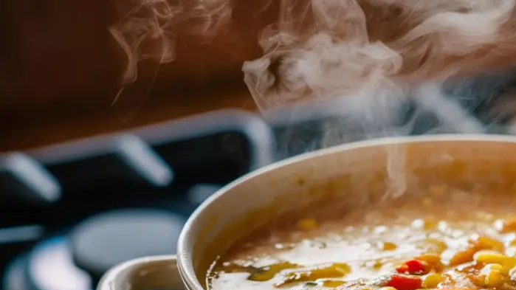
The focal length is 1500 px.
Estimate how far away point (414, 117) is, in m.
1.066
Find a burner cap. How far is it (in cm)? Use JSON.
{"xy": [122, 238], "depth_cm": 91.6}
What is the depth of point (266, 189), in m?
0.756
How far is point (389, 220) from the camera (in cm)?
81.1
